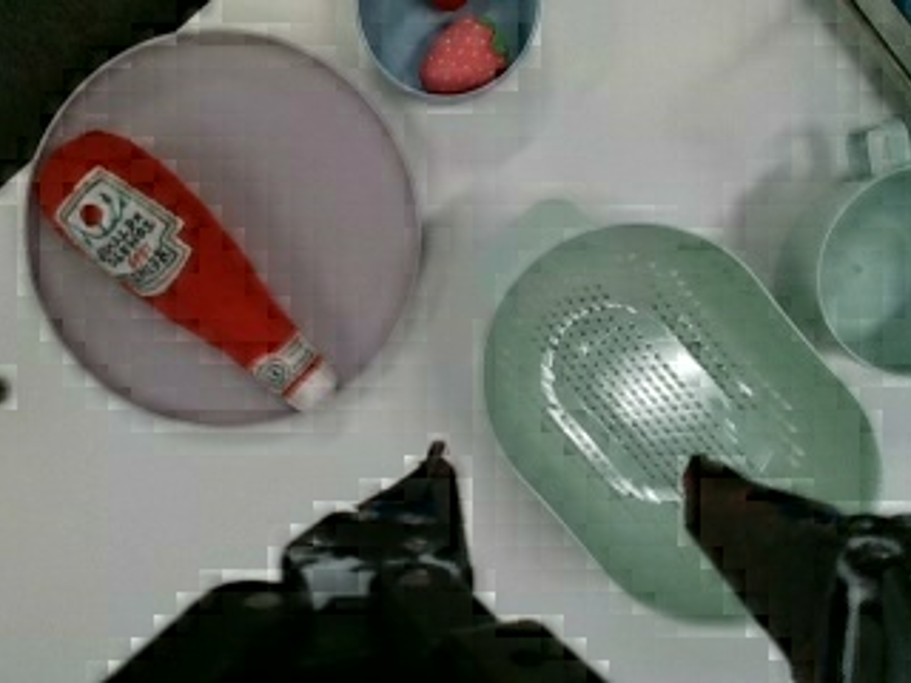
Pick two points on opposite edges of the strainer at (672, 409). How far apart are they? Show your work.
Real span: about 18.0 cm
Edges: (555, 511), (783, 313)
Span in pixels = sqrt((783 - 555)^2 + (511 - 313)^2) = 302 px
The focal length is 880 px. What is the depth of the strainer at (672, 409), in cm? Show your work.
Depth = focal length * real span / span in pixels = 880 * 18.0 / 302 = 52.5 cm
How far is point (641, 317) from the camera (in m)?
0.562
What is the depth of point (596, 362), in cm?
56.3
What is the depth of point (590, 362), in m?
0.563
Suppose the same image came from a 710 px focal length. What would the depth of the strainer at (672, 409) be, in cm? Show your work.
Depth = focal length * real span / span in pixels = 710 * 18.0 / 302 = 42.3 cm
